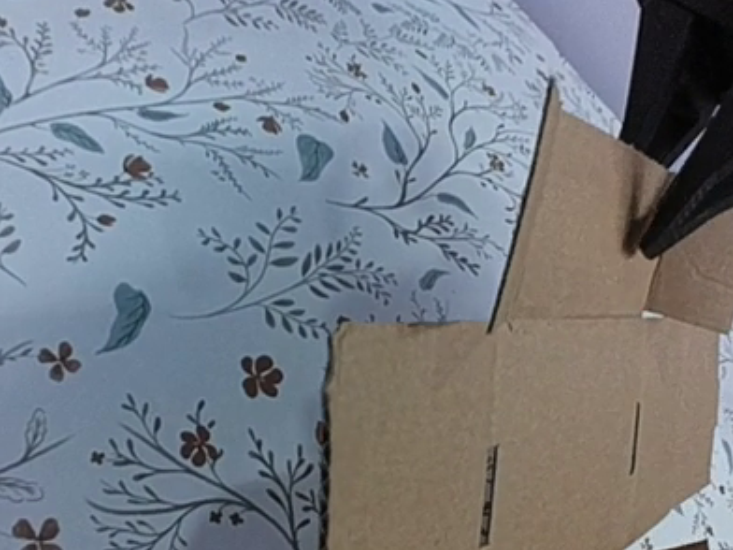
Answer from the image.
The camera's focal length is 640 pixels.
Operator: How far does the surface at 556,197 lie from the point of view of this shot (centimetres)? Answer in JSON.
Robot: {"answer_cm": 17.6}
Operator: Along the viewing direction, how far away is the surface at 431,51 (centimetres)? Answer in JSON.
Robot: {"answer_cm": 44.0}
Operator: camera to the surface at 599,296 distance pls
(Unit: centimetres) Answer in JSON.
Robot: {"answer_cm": 21.0}
Operator: Answer this for the image: the surface at 161,388 closer to the camera than the surface at 300,287? Answer in JSON.
Robot: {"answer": true}
Operator: Say how far the surface at 300,287 is from the surface at 599,296. (Unit: centimetres) Answer in JSON.
Robot: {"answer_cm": 11.1}
Operator: What's the distance from my viewpoint to the surface at 17,173 (centimetres)? Answer in JSON.
Robot: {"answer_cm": 19.9}
